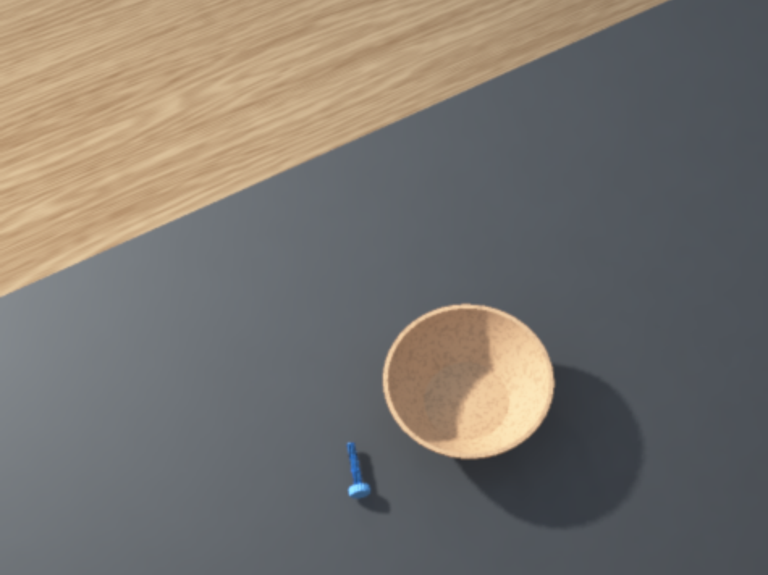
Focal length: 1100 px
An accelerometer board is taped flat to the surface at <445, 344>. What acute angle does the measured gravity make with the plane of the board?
40 degrees

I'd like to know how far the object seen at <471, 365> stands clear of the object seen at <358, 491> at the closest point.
39 mm

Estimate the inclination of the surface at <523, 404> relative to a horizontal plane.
49 degrees

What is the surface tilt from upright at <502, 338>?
35 degrees

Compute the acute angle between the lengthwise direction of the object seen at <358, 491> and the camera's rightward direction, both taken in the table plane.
79 degrees

